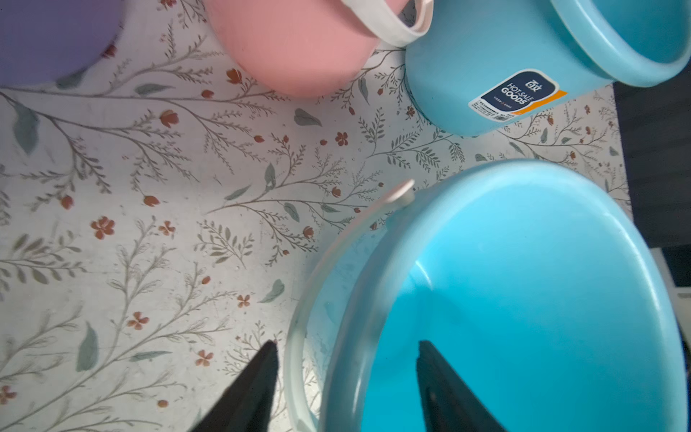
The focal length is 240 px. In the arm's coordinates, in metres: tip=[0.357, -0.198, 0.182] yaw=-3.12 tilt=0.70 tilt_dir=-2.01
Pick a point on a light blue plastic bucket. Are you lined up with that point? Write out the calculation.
Light blue plastic bucket: pixel (577, 45)
Where the gripper would land if lowered vertically: (345, 352)
Gap right in the picture ≈ 0.173 m
Gap up in the picture ≈ 0.171 m
Picture right, in the arm's axes = (cos(yaw), sin(yaw)) = (cos(-3.12), sin(-3.12)) = (-1.000, -0.022)
Picture up, in the arm's axes = (-sin(yaw), cos(yaw)) = (0.022, -1.000)
Move = gap right × picture right + gap up × picture up = 0.173 × (-1.000, -0.022) + 0.171 × (0.022, -1.000) = (-0.169, -0.175) m
Target = tip + move = (0.357, -0.198) + (-0.169, -0.175) = (0.188, -0.373) m
Distance to move = √((-0.169)² + (-0.175)²) = 0.243 m
Lined up (within 0.02 m)? 0.243 ≥ 0.02, so no
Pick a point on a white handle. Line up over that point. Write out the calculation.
White handle: pixel (401, 38)
Where the gripper would land if lowered vertically: (345, 352)
Gap right in the picture ≈ 0.047 m
Gap up in the picture ≈ 0.162 m
Picture right, in the arm's axes = (cos(yaw), sin(yaw)) = (cos(-3.12), sin(-3.12)) = (-1.000, -0.022)
Picture up, in the arm's axes = (-sin(yaw), cos(yaw)) = (0.022, -1.000)
Move = gap right × picture right + gap up × picture up = 0.047 × (-1.000, -0.022) + 0.162 × (0.022, -1.000) = (-0.043, -0.163) m
Target = tip + move = (0.357, -0.198) + (-0.043, -0.163) = (0.314, -0.361) m
Distance to move = √((-0.043)² + (-0.163)²) = 0.169 m
Lined up to begin with (within 0.02 m)? 0.169 ≥ 0.02, so no
